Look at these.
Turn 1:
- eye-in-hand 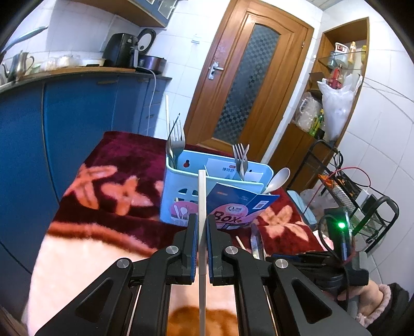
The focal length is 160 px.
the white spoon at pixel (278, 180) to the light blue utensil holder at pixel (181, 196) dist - 0.187 metres.
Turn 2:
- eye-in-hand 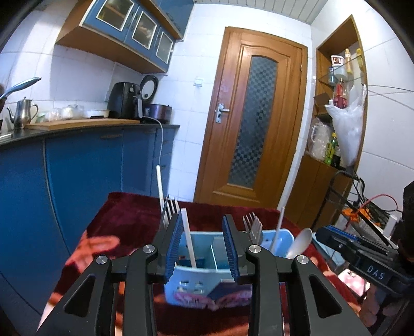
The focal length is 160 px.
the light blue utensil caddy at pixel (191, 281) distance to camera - 0.153 metres.
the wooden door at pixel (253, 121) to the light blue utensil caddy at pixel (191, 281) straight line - 1.399 metres.
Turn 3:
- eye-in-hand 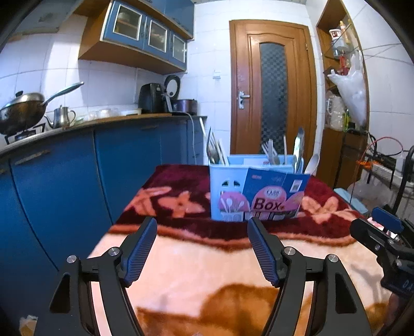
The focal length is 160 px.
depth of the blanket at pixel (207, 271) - 0.182 metres.
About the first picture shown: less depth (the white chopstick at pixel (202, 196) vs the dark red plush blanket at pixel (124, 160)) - The white chopstick.
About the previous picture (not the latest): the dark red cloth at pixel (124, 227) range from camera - 0.319 metres.
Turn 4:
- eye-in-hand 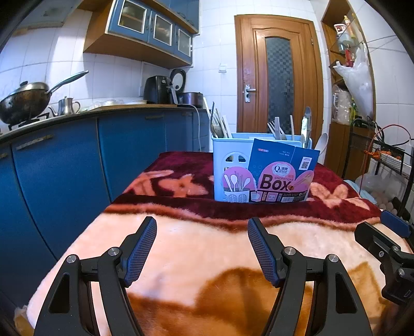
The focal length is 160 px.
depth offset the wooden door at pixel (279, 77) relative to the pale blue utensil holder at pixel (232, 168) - 0.923 metres.
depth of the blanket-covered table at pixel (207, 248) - 0.170 metres.
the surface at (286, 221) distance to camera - 0.206 metres.
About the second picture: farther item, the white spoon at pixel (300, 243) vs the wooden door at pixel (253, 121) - The wooden door.
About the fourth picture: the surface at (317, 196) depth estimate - 0.300 metres.
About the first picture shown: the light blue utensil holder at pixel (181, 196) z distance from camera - 0.223 metres.
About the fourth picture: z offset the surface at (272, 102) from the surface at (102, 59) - 0.503 metres.
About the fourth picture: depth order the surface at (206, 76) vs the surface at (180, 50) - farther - The surface at (206, 76).
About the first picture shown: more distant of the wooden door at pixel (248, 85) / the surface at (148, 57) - The wooden door at pixel (248, 85).
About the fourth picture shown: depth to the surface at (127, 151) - 0.698 metres.
